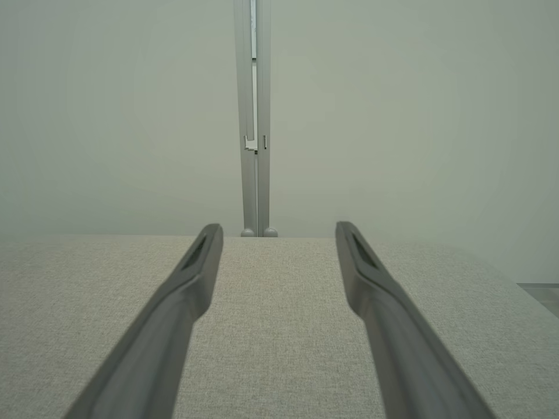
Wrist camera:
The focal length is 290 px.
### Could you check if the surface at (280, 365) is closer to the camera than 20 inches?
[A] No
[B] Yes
[B]

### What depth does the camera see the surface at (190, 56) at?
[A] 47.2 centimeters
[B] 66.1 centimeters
[B]

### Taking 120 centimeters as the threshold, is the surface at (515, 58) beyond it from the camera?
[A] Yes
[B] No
[B]

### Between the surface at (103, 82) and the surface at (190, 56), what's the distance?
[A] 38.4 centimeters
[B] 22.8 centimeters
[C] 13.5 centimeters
[B]

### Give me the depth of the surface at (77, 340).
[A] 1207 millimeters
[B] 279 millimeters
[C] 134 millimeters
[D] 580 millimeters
[B]

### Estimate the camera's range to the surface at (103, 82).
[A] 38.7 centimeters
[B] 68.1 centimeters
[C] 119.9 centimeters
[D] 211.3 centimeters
[B]

